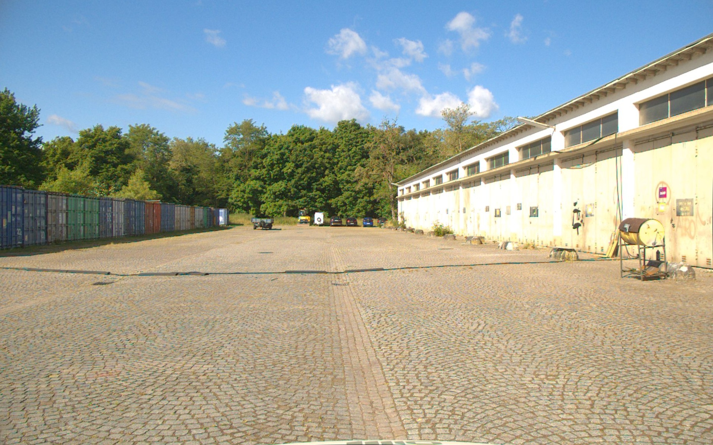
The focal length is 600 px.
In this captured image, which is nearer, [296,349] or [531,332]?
[296,349]

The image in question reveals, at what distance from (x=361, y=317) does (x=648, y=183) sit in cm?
1308

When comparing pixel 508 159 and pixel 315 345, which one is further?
pixel 508 159

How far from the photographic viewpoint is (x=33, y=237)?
91.8ft

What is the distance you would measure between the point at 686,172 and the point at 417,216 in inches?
1890

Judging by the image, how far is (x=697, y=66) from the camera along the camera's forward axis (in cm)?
1599

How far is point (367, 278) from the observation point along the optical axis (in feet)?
51.6

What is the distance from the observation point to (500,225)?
34532 millimetres

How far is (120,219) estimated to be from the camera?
133ft

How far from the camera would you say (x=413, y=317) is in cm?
931

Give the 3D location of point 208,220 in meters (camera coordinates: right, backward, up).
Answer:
(-19.18, -74.81, -0.17)

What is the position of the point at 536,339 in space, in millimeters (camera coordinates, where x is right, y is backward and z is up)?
(2184, -7535, -1451)

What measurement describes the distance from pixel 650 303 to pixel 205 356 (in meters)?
7.05

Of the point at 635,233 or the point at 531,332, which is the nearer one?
the point at 531,332

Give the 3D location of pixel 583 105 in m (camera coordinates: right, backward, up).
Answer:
(8.48, -22.92, 4.15)

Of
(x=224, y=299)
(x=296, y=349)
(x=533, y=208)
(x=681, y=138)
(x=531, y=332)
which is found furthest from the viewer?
(x=533, y=208)

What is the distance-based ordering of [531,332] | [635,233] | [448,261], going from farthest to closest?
[448,261] > [635,233] > [531,332]

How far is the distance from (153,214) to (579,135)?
36.1 meters

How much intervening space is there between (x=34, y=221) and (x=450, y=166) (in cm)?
2959

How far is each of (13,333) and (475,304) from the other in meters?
7.09

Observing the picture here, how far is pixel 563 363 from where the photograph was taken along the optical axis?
20.2 feet

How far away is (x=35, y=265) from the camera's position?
19208 mm

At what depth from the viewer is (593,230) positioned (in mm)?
22592
